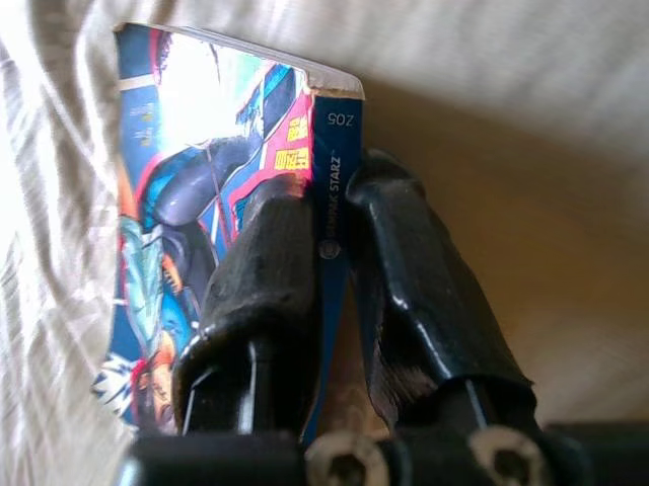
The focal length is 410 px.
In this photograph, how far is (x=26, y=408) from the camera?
1.016ft

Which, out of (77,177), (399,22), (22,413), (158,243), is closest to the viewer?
(399,22)

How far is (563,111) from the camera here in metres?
0.087

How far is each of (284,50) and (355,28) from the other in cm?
2.5

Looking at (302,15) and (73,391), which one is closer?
(302,15)

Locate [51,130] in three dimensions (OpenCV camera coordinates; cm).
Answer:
(-16.1, -6.5, 23.9)

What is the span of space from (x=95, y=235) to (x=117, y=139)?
53mm

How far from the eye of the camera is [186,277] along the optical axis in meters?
0.182

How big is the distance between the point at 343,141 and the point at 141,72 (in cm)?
15.2

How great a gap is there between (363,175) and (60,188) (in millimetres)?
232

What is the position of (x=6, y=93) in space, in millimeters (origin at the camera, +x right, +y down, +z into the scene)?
(-229, -106, 293)

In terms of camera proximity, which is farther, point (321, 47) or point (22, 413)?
point (22, 413)

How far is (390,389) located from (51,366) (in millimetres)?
295

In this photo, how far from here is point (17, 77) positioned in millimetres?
272

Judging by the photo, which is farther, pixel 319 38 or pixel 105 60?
pixel 105 60

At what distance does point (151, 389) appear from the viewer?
0.223m

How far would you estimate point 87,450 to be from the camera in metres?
0.257

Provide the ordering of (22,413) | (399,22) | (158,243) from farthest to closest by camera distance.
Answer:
(22,413) → (158,243) → (399,22)

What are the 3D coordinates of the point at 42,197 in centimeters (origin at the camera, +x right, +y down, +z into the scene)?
(-18.0, -2.6, 25.8)

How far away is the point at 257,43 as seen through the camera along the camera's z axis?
13.5 cm

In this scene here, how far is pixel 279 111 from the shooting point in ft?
0.330

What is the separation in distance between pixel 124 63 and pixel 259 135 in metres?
0.135

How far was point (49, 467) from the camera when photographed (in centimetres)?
29.3
